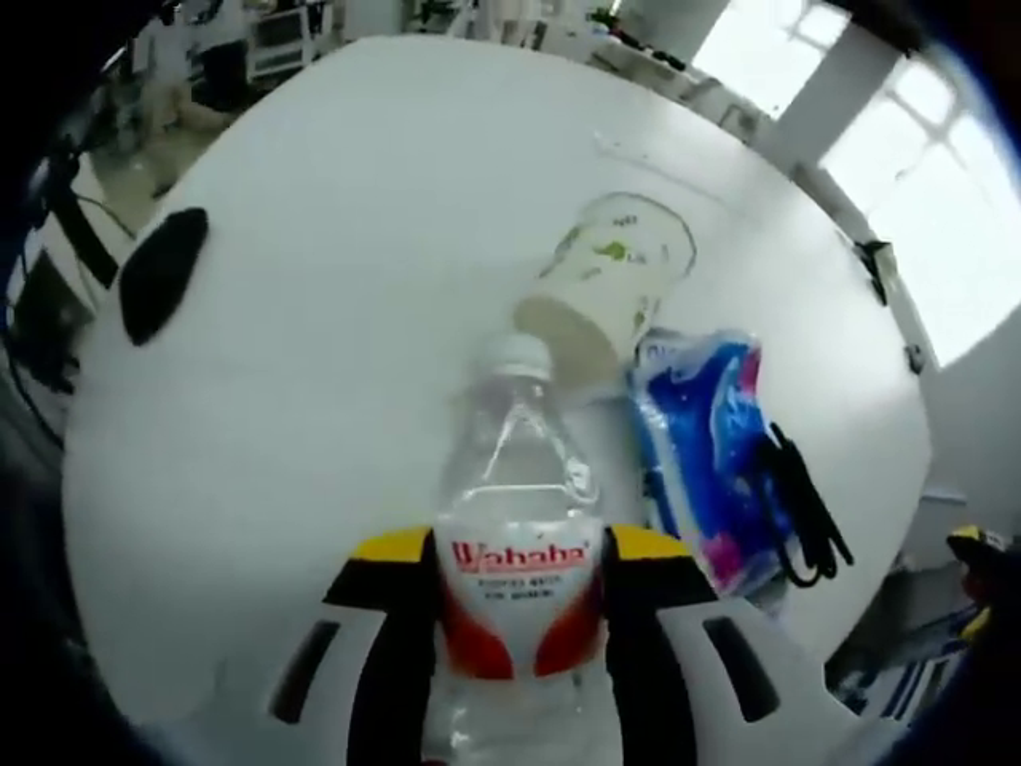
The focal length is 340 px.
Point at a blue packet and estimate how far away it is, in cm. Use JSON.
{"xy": [696, 410], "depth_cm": 15.0}
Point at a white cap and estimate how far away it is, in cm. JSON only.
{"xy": [519, 343], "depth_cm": 12.7}
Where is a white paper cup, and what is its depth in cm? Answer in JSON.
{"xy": [594, 302], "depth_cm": 12.8}
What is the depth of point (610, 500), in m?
0.153
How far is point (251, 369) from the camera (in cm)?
12.8
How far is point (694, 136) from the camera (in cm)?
49.5
